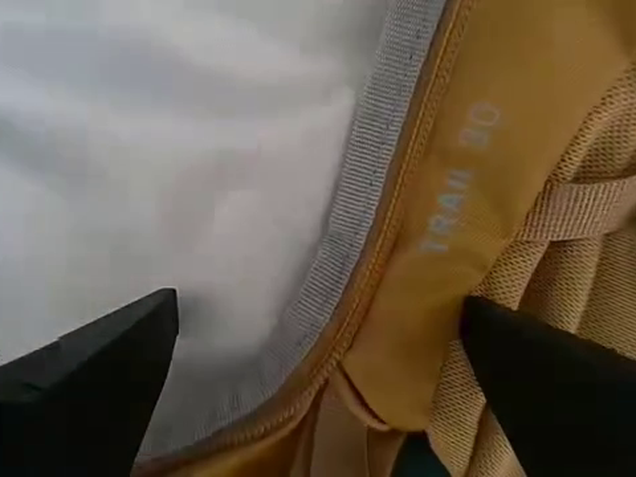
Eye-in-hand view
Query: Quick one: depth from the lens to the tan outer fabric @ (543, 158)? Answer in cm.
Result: Approx. 9.6 centimetres
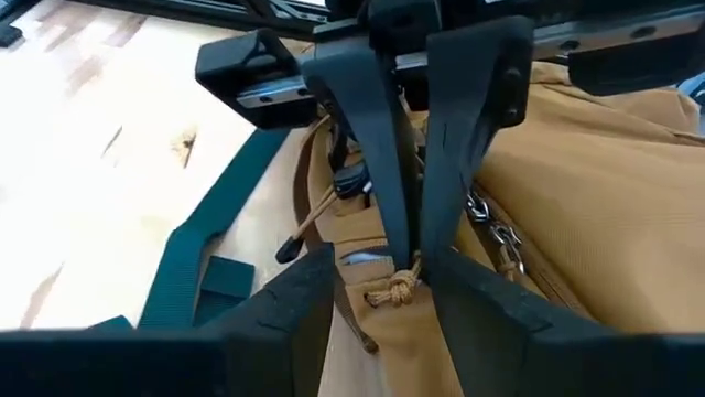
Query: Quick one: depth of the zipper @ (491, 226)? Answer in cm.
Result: Approx. 16.0 centimetres
